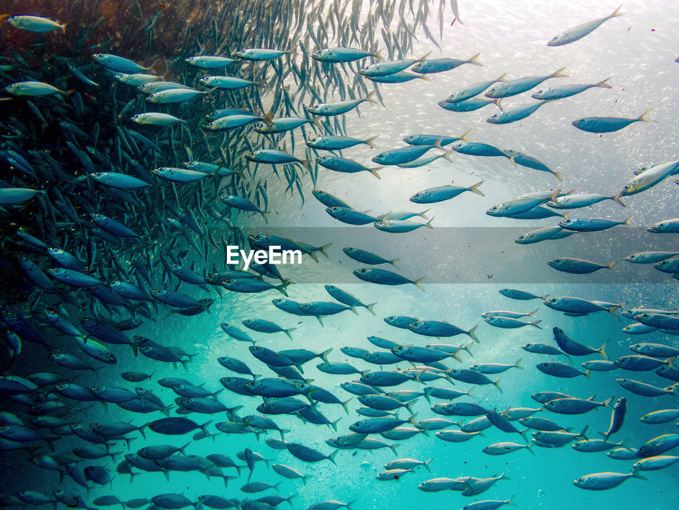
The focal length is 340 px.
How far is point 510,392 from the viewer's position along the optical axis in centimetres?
2231

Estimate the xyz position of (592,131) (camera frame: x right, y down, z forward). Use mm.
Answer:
(2872, -1409, 4039)

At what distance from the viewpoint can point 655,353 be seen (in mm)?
4813

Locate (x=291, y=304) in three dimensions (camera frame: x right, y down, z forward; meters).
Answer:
(-0.58, 0.59, 4.04)

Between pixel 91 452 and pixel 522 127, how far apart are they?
1232 cm

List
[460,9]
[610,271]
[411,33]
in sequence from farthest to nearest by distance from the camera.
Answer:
[610,271]
[460,9]
[411,33]

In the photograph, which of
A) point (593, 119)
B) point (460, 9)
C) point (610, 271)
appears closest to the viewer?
point (593, 119)

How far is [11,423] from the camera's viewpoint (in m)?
4.26

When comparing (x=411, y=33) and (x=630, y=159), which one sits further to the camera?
(x=630, y=159)

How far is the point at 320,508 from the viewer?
19.9 feet

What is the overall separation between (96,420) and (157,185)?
1076cm

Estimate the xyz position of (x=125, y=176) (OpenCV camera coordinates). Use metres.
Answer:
(-2.24, -0.82, 3.46)

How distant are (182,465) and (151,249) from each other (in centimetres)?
377

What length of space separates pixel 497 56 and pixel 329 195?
24.7ft

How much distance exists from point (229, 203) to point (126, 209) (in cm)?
206

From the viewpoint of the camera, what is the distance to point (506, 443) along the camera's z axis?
238 inches

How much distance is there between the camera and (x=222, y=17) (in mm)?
5134

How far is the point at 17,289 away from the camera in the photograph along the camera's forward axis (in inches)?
201

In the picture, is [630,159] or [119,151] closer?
[119,151]

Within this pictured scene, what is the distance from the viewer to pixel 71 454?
605cm

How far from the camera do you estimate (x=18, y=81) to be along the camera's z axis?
4.10 m

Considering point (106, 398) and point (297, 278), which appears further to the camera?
point (297, 278)

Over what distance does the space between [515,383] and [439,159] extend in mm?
17081
